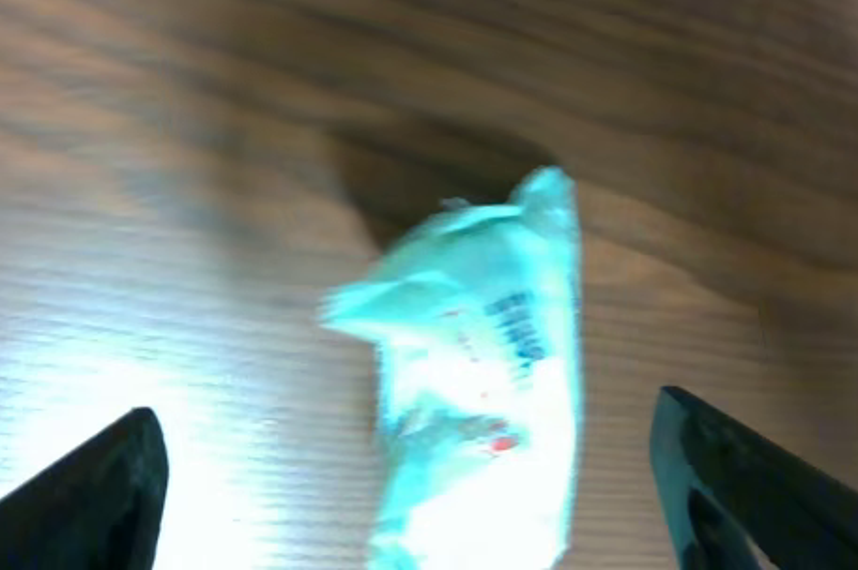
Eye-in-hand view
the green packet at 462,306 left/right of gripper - Right.
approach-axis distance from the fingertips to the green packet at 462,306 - 4.6 cm.
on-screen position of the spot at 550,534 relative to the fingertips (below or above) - Below.
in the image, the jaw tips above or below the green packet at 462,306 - Below.
